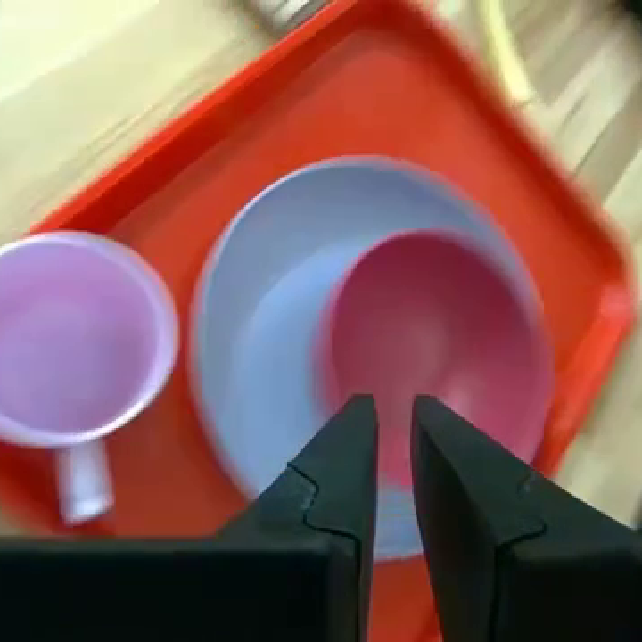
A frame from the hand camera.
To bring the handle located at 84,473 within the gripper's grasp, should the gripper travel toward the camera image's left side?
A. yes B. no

A

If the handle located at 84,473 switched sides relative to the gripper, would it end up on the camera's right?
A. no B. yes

B

